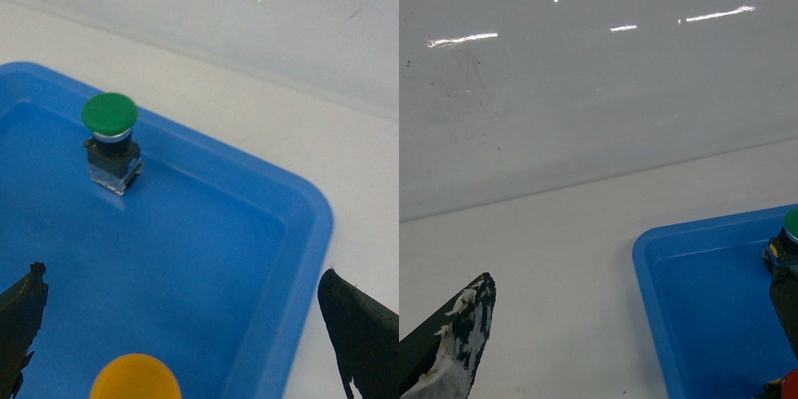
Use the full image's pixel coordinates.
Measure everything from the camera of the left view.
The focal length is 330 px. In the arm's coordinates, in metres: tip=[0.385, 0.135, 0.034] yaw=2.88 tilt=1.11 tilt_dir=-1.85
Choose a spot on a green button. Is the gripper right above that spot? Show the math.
Green button: at (110, 114)
Where the gripper would land: (163, 358)
Error right in the image ≈ -0.038 m
Error up in the image ≈ 0.133 m
Image right, in the arm's axes = (cos(yaw), sin(yaw)) = (cos(2.88), sin(2.88)) = (-0.966, 0.259)
Image up, in the arm's axes = (-sin(yaw), cos(yaw)) = (-0.259, -0.966)
Move = error right · image right + error up · image up = -0.038 · (-0.966, 0.259) + 0.133 · (-0.259, -0.966) = (0.002, -0.138) m
Target = tip + move = (0.385, 0.135) + (0.002, -0.138) = (0.387, -0.003) m
Distance to move = √(0.002² + (-0.138)²) = 0.138 m
Lined up (within 0.02 m)? 0.138 ≥ 0.02, so no
